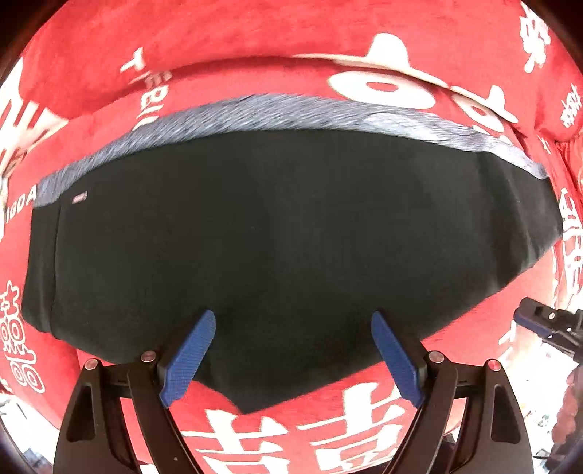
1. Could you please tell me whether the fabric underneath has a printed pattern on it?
Yes, it does.
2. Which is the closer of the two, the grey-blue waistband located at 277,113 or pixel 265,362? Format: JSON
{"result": "pixel 265,362"}
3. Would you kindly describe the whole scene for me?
A dark garment with a grey-blue waistband is spread out on a red cloth printed with white characters and cartoon-like shapes. Two black gripper fingers with blue tips reach in from the bottom of the view. Part of another black device is visible at the right edge.
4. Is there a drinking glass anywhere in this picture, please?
No, there is no drinking glass in view.
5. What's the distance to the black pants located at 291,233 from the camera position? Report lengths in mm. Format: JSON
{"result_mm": 139}
